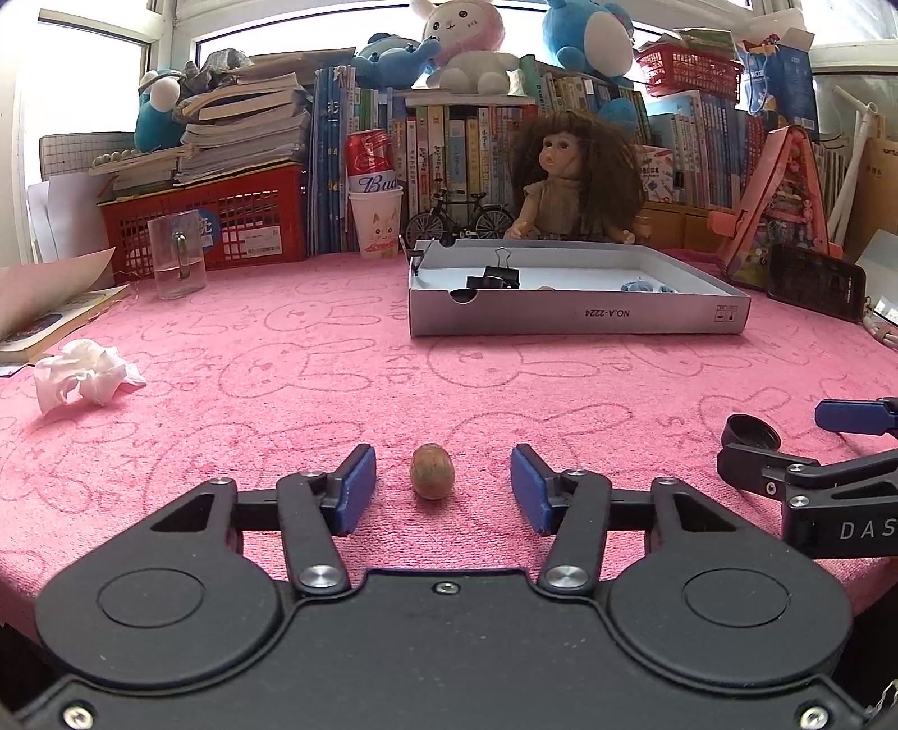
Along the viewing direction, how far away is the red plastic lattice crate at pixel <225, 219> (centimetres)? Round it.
56 cm
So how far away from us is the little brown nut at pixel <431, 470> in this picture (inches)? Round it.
6 in
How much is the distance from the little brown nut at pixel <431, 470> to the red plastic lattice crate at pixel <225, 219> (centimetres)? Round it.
59 cm
